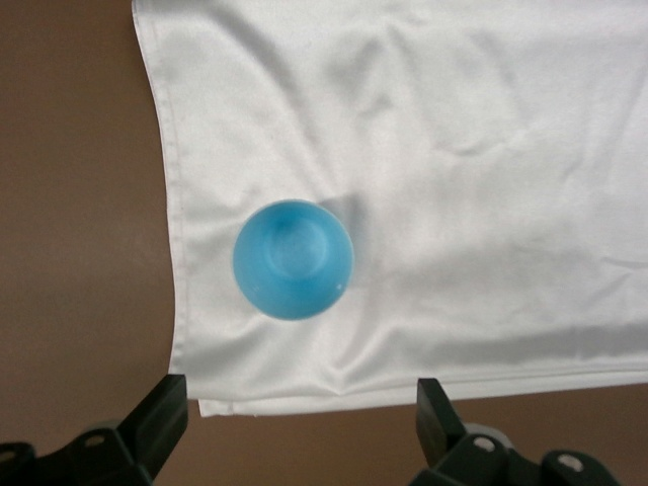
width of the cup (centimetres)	7.5
